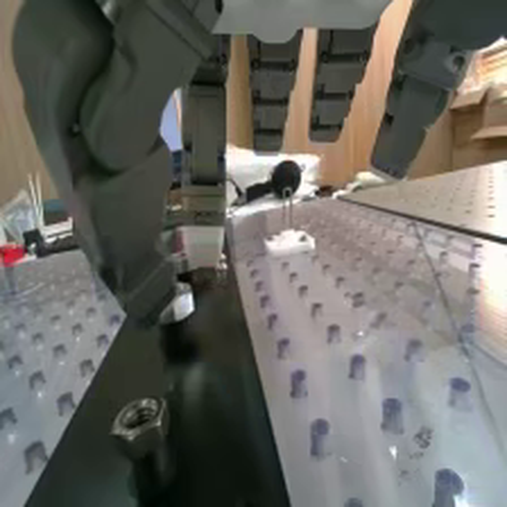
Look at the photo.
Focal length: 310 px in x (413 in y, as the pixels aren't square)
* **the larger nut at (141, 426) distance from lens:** 77 mm
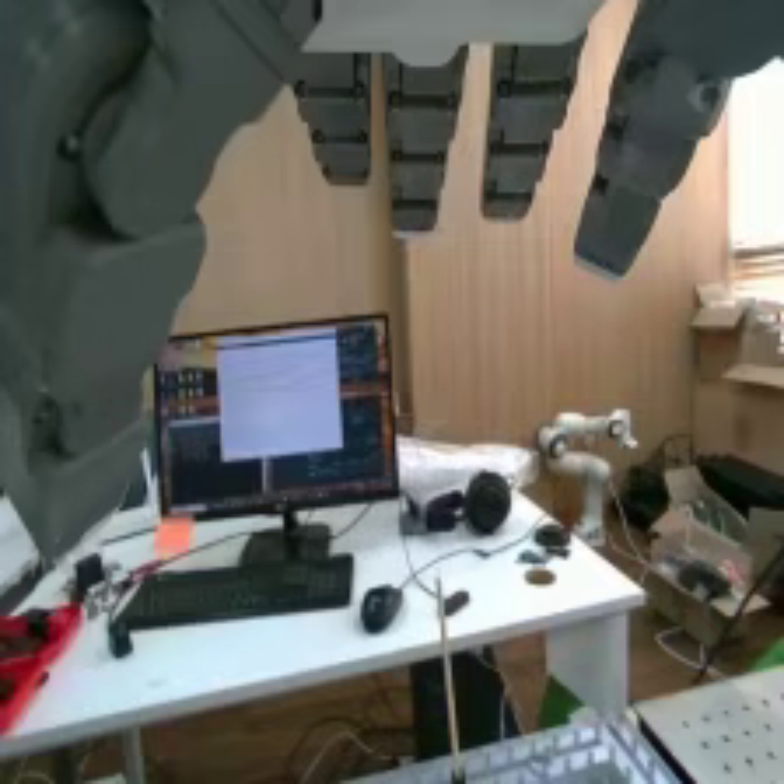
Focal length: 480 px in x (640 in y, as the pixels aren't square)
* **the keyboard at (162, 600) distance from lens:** 933 mm
